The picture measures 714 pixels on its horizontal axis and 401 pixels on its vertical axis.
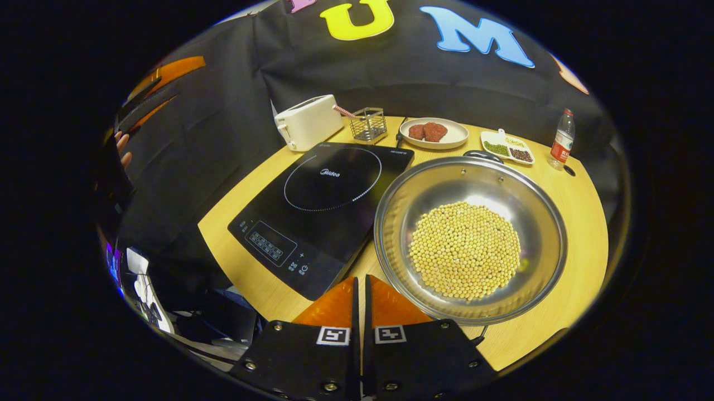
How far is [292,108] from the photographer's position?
50.0cm

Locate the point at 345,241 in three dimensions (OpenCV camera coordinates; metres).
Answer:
(-0.017, 0.057, 0.237)

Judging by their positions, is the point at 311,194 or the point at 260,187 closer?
the point at 311,194

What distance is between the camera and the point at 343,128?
2.140ft

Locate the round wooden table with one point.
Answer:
(580, 223)

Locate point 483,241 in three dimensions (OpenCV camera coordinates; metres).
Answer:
(0.190, 0.064, 0.219)

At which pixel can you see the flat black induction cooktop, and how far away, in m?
(321, 209), 0.287 m

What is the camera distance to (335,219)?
0.268m

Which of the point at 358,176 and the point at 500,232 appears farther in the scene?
the point at 358,176

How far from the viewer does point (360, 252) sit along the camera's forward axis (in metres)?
0.273

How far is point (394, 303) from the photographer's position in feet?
0.312

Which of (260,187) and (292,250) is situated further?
(260,187)

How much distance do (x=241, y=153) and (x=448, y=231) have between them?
114.3cm

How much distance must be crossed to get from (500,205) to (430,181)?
0.142m

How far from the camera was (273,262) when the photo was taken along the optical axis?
0.742 ft

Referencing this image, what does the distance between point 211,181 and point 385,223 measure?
1.066 metres

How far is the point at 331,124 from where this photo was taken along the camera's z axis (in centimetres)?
56.5

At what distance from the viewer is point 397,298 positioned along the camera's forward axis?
0.335ft

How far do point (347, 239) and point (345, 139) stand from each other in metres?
0.448
